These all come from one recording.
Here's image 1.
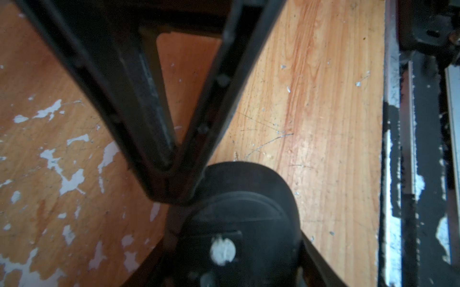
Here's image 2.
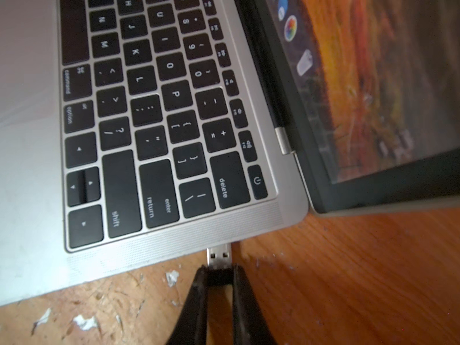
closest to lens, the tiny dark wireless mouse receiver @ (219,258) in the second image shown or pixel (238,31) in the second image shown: the tiny dark wireless mouse receiver @ (219,258) in the second image shown
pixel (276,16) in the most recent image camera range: 101 mm
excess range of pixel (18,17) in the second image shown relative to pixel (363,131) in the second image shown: 47 mm
